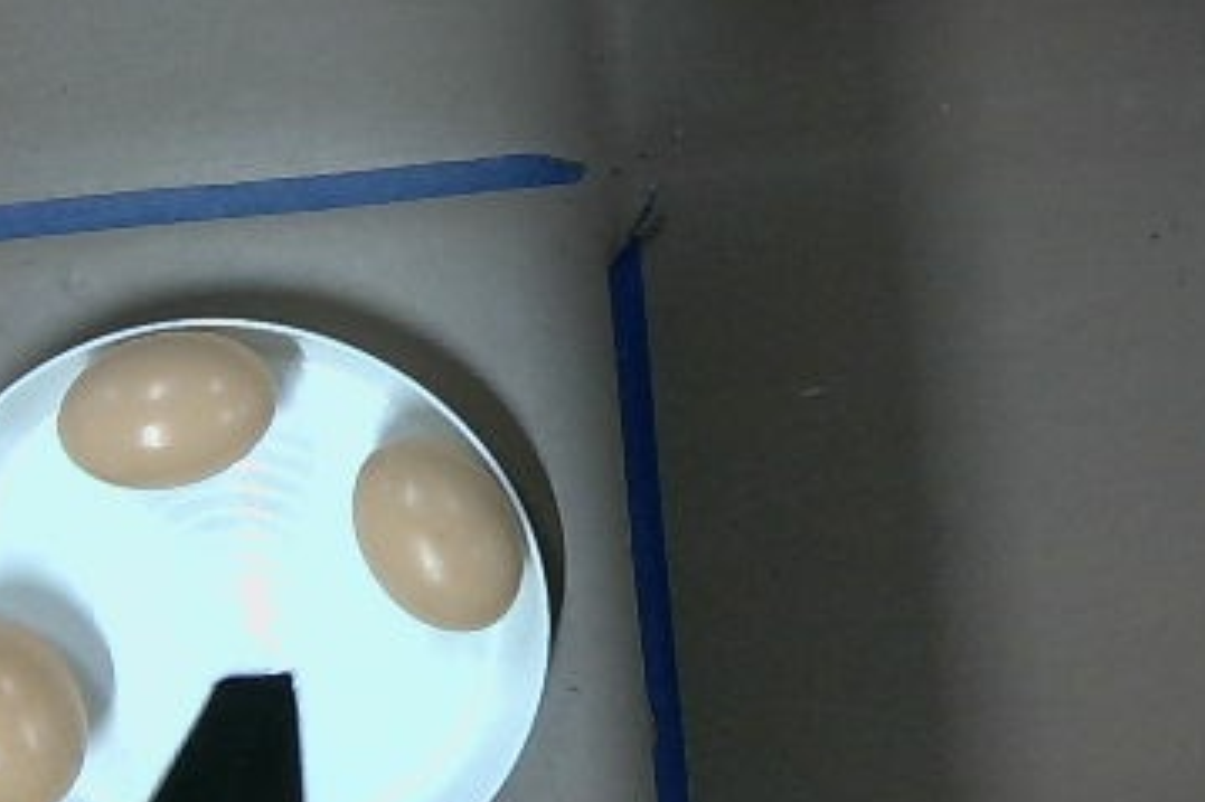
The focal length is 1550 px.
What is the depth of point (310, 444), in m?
0.439
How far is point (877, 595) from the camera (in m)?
0.459
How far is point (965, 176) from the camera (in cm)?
43.6
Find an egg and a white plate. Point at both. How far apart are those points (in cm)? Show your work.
Egg: pixel (176, 404), depth ≈ 40.7 cm
White plate: pixel (236, 572), depth ≈ 44.9 cm
Offset in the image plane ≈ 5.4 cm
Depth offset = 44.9 - 40.7 = 4.2 cm
Straight-line distance = sqrt(offset in the image plane^2 + depth offset^2) = sqrt(5.4^2 + 4.2^2) = 6.8 cm
